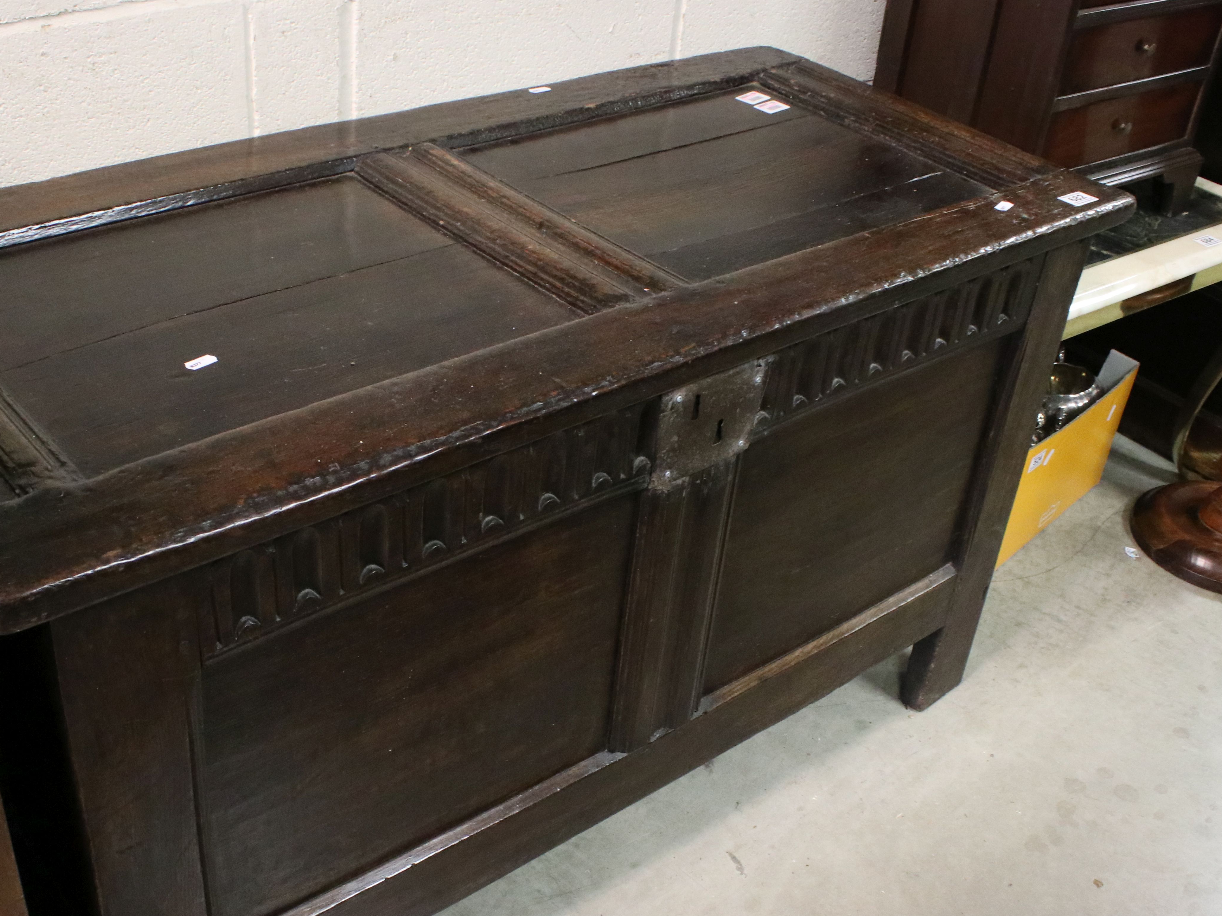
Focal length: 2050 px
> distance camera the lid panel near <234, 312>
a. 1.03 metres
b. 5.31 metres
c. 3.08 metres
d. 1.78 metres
d
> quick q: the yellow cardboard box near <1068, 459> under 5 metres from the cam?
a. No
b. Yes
b
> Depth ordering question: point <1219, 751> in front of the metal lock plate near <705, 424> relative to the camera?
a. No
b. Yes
a
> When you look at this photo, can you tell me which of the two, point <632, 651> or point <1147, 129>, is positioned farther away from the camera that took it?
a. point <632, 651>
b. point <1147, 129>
b
